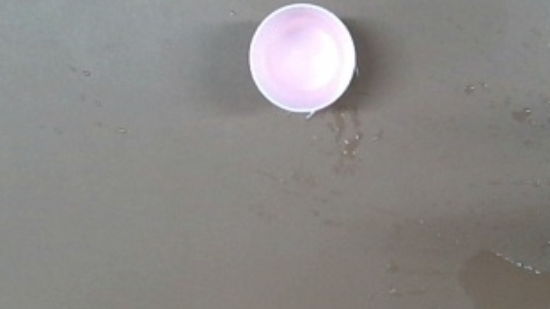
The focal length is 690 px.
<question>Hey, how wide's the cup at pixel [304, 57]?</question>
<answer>About 7.8 cm</answer>
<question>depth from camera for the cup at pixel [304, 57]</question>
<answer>About 53.1 cm</answer>
